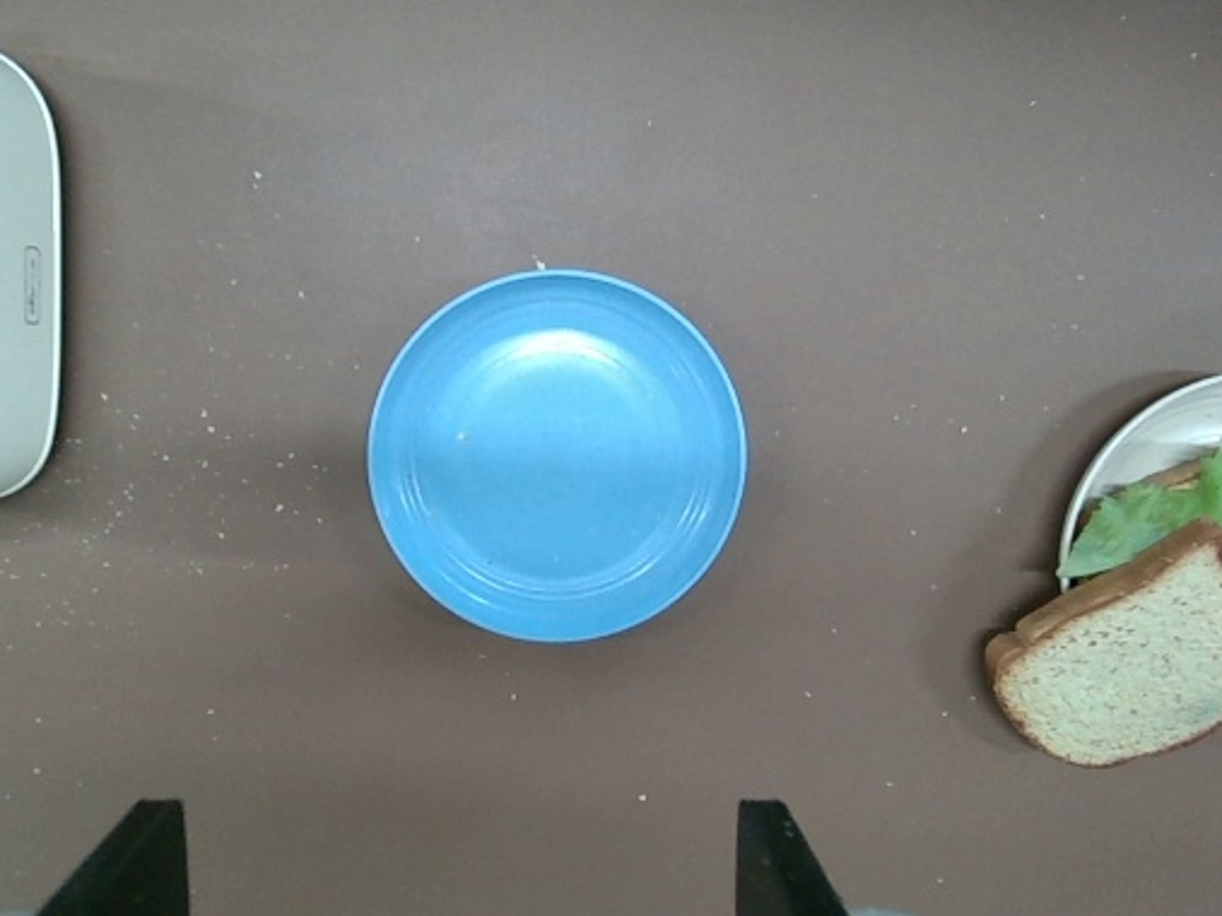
To move the bread slice seen at (1160, 649) off the picture by the shortest route, should it be slid left or right? Format: JSON
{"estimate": "right"}

Pushing it away from the image centre, which direction does the bread slice seen at (1160, 649) go: right or left? Format: JSON
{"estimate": "right"}

